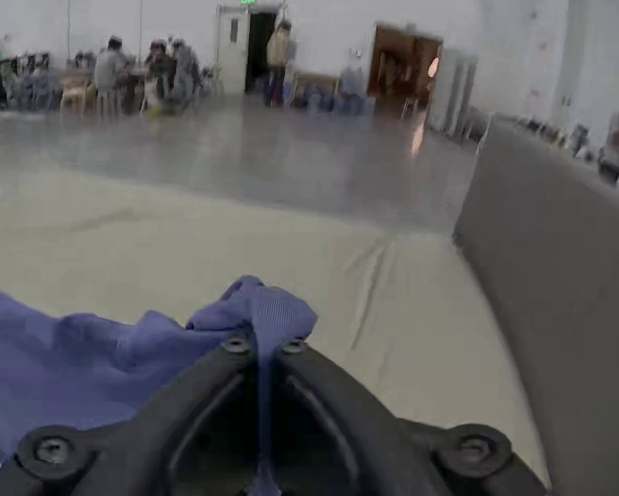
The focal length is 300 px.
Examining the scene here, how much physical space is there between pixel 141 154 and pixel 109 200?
2.08 metres

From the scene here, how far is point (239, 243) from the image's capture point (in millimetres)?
947

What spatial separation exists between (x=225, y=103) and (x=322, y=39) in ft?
8.66

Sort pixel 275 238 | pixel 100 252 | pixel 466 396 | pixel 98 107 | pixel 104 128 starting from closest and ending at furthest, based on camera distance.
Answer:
pixel 466 396
pixel 100 252
pixel 275 238
pixel 104 128
pixel 98 107

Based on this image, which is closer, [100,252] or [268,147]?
[100,252]

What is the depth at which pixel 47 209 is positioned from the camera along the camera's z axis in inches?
33.52

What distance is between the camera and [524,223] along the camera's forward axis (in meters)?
0.74

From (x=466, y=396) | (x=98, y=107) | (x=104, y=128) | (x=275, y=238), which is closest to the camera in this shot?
(x=466, y=396)

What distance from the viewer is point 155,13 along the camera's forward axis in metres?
4.78

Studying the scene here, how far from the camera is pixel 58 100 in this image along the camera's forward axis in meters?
3.74

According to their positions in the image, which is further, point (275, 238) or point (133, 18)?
point (133, 18)

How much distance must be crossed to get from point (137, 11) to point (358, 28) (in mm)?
5287

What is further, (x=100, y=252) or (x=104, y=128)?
(x=104, y=128)

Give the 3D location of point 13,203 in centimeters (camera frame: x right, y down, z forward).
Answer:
(-122.8, -12.9, 81.4)

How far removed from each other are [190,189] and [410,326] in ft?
6.65

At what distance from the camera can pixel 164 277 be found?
0.76 metres

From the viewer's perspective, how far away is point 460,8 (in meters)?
4.83

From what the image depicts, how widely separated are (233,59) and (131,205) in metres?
6.33

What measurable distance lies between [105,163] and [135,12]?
568.2cm

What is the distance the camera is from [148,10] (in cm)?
470.6

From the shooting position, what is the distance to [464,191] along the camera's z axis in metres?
3.24

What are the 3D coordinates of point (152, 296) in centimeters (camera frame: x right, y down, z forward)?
(-40.0, 13.8, 69.7)

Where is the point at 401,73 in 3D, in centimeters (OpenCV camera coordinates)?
(254.1, -432.7, 659.9)
